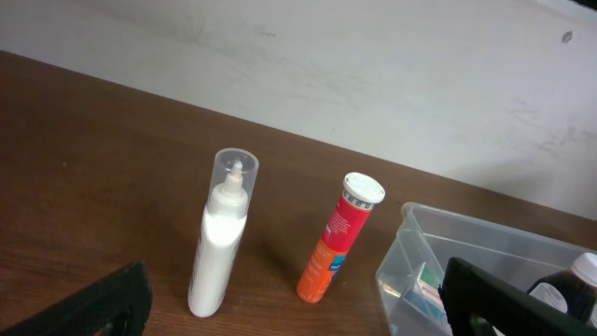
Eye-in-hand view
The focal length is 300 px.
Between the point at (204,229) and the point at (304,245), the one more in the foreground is the point at (204,229).
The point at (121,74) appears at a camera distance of 21.8 inches.
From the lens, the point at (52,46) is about 20.6 inches away.
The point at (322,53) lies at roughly 21.9 inches from the camera.
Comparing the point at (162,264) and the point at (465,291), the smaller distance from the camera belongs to the point at (465,291).
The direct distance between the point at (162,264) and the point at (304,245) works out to 6.2 inches.
